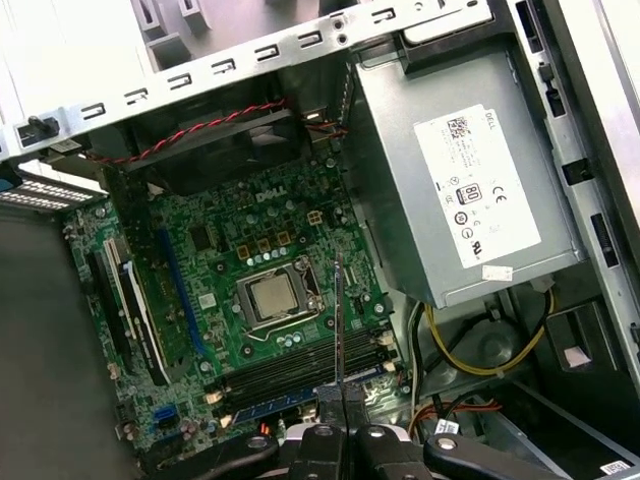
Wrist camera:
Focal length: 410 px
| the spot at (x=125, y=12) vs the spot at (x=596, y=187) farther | the spot at (x=125, y=12) |
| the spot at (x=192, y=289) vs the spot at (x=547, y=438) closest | the spot at (x=547, y=438) |
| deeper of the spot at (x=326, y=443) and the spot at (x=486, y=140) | the spot at (x=486, y=140) |
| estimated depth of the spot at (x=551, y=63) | 0.20 meters |
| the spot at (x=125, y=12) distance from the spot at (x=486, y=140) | 0.35 meters |
